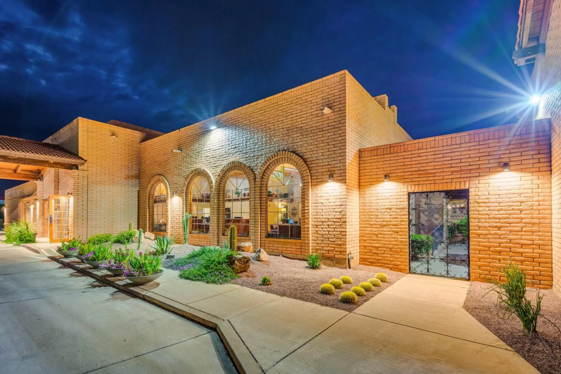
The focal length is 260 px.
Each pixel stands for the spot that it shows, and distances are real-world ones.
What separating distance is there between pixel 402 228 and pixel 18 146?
1803 centimetres

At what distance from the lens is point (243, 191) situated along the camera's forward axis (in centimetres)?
1156

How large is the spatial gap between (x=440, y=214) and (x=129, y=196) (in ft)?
60.7

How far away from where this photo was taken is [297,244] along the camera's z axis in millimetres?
9203

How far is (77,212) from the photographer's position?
1415 cm

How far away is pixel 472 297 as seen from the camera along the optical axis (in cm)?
552

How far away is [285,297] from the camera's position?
5.48m

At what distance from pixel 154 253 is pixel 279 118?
22.5 feet

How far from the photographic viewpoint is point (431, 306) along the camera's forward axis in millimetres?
5004

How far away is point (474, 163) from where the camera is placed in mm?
6898

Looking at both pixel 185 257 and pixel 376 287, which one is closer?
pixel 376 287

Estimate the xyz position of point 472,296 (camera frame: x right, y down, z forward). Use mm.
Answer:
(4083, 2319, 5609)

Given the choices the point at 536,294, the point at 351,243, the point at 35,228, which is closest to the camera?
the point at 536,294

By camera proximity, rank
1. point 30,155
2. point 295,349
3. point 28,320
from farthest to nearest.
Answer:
point 30,155, point 28,320, point 295,349

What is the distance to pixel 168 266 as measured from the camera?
8.41 m

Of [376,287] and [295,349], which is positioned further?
[376,287]

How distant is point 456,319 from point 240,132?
9567 millimetres

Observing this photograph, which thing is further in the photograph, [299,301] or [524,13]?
[524,13]

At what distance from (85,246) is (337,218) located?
8.96 metres

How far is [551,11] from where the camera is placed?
636cm

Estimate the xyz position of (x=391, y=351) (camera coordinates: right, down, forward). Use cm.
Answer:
(141, 209, 336)

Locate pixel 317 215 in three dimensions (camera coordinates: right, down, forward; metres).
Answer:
(1.23, 0.95, 8.80)

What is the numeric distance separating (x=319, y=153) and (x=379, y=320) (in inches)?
223
